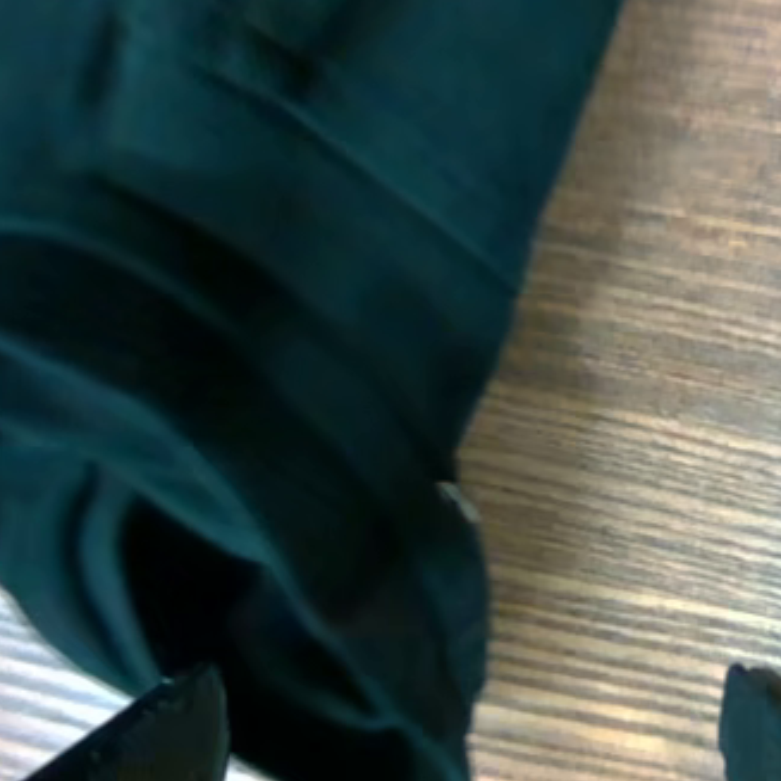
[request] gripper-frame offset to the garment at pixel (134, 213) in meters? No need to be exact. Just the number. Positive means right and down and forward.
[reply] -0.05, -0.05, 0.05
